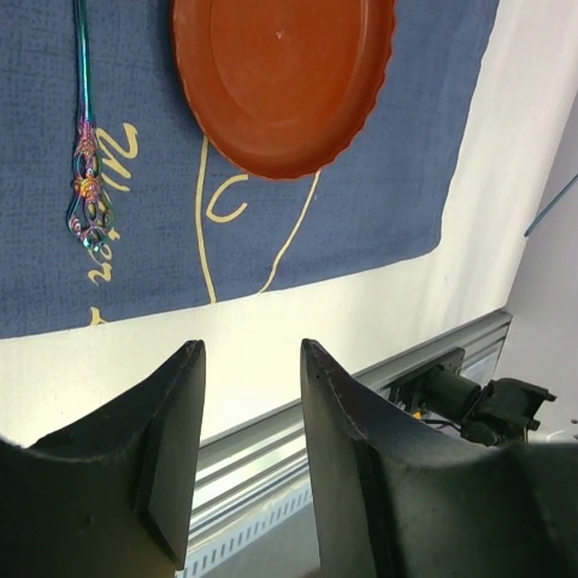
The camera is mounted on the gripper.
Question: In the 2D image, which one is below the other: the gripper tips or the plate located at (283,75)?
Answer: the gripper tips

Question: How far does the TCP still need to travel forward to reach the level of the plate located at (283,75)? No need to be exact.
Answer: about 21 centimetres

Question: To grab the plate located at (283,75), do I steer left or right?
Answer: right

